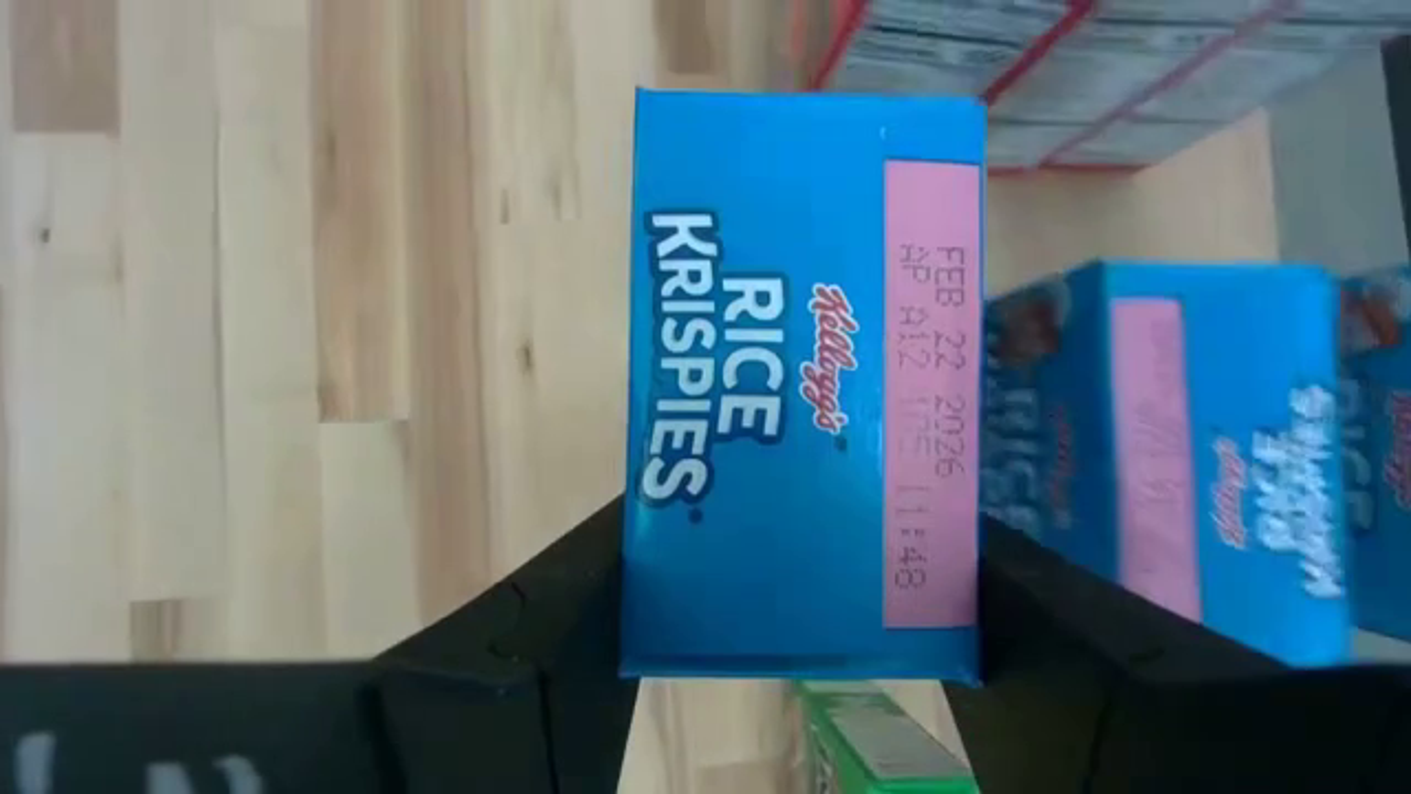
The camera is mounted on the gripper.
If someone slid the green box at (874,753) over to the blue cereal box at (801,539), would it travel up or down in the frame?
up
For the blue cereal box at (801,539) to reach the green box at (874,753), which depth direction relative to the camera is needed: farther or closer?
farther
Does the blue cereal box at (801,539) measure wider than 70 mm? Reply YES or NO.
NO
